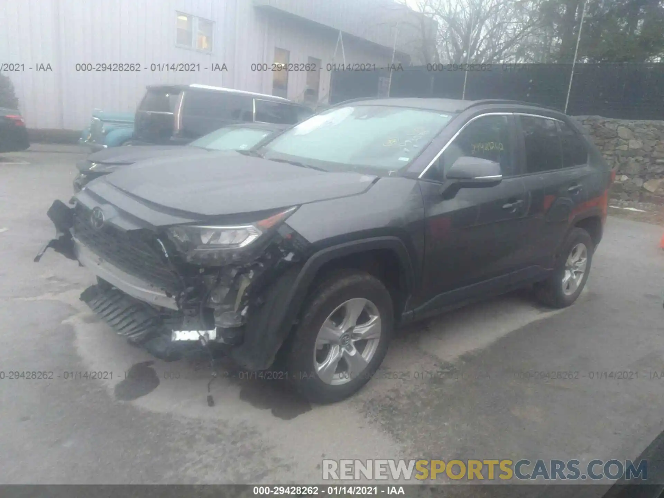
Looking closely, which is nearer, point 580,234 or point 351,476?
point 351,476

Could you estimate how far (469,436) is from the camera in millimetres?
3186

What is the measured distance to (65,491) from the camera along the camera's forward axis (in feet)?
8.44

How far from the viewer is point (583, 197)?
4.91 m

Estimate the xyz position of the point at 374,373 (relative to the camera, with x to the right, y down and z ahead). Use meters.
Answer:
(0.28, 0.81, 3.62)

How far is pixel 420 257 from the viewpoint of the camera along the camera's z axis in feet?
11.4

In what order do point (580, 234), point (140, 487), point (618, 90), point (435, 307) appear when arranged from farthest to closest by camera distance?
point (618, 90), point (580, 234), point (435, 307), point (140, 487)

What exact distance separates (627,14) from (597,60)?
4.51 ft

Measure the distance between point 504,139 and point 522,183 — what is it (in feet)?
1.18

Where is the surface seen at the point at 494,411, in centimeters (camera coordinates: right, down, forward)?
(101, 101, 348)

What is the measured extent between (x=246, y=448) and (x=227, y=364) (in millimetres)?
847

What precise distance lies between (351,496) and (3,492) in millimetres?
1608

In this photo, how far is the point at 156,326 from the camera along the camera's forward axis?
9.88 ft

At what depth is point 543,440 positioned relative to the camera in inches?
126

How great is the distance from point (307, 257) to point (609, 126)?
412 inches

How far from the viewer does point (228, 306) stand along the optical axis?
9.37ft

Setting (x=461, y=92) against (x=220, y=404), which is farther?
(x=461, y=92)

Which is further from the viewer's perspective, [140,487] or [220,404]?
[220,404]

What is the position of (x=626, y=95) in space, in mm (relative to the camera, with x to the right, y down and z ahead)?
(6036, -3133, 11438)

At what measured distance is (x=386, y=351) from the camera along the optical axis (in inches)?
140

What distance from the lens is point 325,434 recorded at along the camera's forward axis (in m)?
3.10

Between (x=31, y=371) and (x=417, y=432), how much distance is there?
241 cm

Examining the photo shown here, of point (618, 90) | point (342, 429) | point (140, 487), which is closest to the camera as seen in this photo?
point (140, 487)
